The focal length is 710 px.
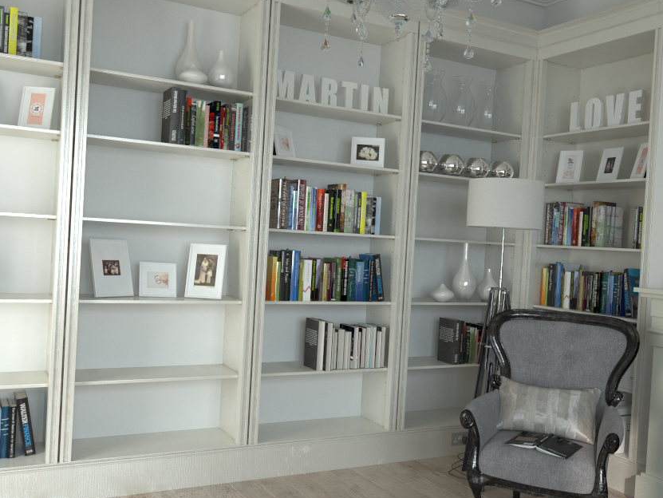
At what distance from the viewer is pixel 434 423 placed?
4.56 m

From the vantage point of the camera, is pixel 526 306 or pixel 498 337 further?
pixel 526 306

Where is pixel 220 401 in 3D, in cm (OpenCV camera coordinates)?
(-66, 90, 421)

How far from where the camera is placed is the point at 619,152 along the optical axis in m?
4.41

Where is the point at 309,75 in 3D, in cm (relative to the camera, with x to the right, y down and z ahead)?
(-13, -102, 416)

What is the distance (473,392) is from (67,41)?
350 centimetres

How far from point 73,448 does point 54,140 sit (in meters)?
1.59

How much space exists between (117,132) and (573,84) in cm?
306

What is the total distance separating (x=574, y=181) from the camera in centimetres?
460

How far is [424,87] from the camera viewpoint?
4.66m

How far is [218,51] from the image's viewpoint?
412 cm

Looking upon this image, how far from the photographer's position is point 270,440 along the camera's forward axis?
399 cm

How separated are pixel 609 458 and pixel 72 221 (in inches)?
127

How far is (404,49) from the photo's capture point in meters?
4.38

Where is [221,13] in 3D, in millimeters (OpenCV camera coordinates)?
(-638, -1367, 4124)

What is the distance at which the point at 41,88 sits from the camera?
3549 mm

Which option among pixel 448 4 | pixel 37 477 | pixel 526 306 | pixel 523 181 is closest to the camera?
pixel 448 4

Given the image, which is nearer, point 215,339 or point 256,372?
point 256,372

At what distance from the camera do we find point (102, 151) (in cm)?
385

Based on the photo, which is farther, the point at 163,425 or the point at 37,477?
the point at 163,425

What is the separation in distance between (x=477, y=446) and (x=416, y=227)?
181 centimetres

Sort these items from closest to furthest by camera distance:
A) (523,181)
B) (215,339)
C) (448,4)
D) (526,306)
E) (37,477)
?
(448,4) → (37,477) → (523,181) → (215,339) → (526,306)

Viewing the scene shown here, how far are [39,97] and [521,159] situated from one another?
9.87 ft
